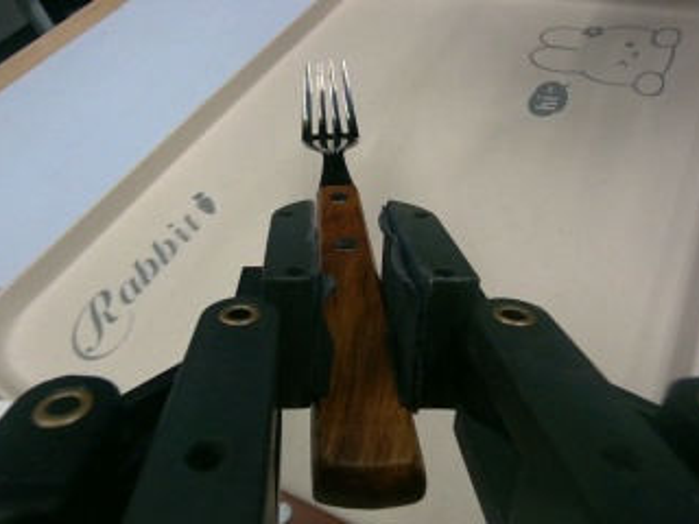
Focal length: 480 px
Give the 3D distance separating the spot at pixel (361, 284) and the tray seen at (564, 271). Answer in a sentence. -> distance from the spot at pixel (361, 284) to the tray seen at (564, 271) is roughly 4.9 in
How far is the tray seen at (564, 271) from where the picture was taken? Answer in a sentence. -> The tray seen at (564, 271) is at a depth of 7.7 in.
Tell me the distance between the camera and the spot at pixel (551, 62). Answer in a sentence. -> Looking through the camera, the spot at pixel (551, 62) is about 11.2 in away.
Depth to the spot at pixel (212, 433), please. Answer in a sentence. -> The spot at pixel (212, 433) has a depth from the camera of 2.1 in.
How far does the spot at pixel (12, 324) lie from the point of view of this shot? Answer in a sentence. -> Looking through the camera, the spot at pixel (12, 324) is about 8.3 in away.
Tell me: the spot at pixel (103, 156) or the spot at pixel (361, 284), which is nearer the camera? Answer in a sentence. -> Of the spot at pixel (103, 156) and the spot at pixel (361, 284), the one in front from the camera's view is the spot at pixel (361, 284).
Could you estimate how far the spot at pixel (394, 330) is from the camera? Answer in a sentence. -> As far as I can tell, the spot at pixel (394, 330) is 3.6 in from the camera.
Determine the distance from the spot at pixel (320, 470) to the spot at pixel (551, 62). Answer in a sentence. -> The spot at pixel (551, 62) lies at a distance from the spot at pixel (320, 470) of about 11.2 in.
